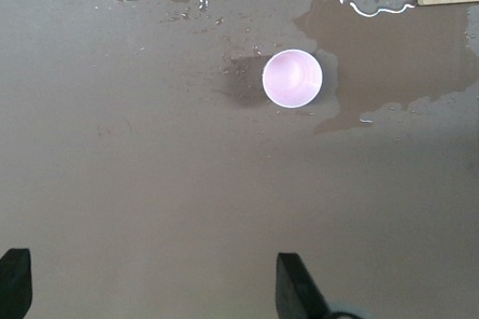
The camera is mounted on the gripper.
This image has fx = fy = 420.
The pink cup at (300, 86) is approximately 81 millimeters in width.
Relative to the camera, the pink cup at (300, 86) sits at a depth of 585 millimeters.
